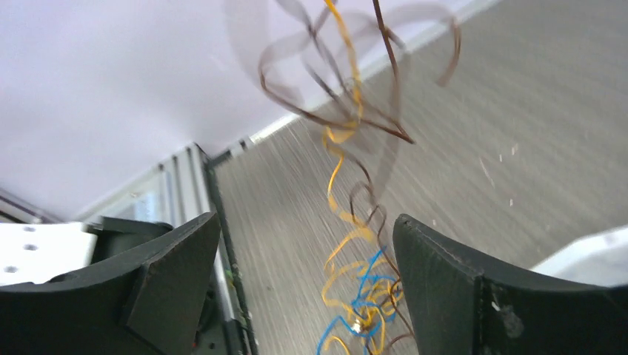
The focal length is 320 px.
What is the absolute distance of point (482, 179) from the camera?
13.05 inches

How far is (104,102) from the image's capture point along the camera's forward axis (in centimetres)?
47.9

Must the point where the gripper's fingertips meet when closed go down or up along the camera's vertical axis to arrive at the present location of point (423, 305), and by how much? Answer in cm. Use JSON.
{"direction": "down", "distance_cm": 2.5}

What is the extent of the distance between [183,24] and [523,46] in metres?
0.47

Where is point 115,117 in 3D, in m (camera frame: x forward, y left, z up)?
(0.499, 0.306, 0.100)

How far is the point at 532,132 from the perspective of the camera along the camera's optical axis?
0.34 meters

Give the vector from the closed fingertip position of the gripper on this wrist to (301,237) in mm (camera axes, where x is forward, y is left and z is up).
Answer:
(227, 7, -47)

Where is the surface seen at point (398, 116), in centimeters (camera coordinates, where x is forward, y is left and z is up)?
(43.0, -11.9, 8.7)

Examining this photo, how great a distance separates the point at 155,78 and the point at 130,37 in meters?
0.06

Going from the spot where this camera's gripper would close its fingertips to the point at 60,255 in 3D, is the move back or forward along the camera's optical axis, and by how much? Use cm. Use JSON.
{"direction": "forward", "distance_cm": 8.7}

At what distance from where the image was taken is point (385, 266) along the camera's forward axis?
317 mm

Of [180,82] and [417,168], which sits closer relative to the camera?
[417,168]

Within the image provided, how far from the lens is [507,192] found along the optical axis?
31.4 centimetres

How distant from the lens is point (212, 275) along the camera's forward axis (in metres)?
0.38

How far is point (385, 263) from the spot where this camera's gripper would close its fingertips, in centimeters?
19.8

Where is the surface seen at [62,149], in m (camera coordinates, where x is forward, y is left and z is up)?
(0.500, 0.390, 0.050)

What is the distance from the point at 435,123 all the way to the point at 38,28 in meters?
0.51

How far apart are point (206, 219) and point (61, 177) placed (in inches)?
21.42

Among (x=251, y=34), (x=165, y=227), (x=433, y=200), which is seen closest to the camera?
(x=165, y=227)

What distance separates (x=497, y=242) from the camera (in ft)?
0.95

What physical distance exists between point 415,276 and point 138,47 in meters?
0.49

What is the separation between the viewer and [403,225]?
133 mm

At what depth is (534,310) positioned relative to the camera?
56 millimetres

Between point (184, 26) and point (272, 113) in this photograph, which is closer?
point (184, 26)

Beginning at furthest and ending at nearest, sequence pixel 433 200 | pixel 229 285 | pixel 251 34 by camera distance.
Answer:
pixel 251 34 > pixel 229 285 > pixel 433 200

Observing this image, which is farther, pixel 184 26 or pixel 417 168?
pixel 184 26

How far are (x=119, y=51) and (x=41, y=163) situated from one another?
0.23 m
